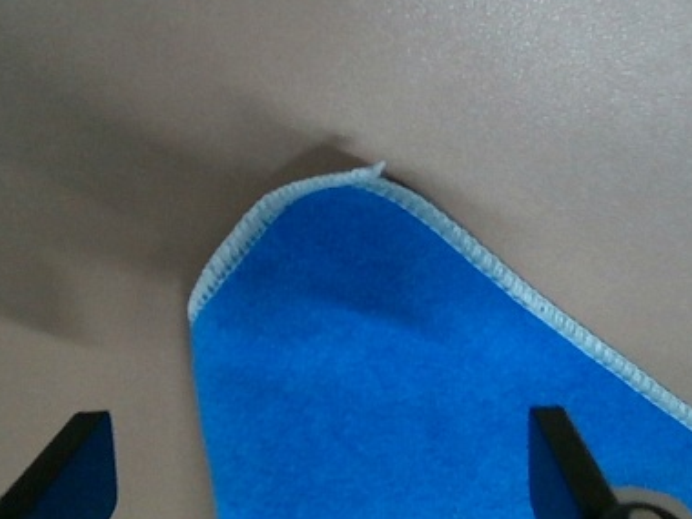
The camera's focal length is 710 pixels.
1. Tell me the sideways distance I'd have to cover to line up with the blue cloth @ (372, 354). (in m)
0.012 m right
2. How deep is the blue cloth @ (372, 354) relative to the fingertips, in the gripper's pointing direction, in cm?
3.1 cm
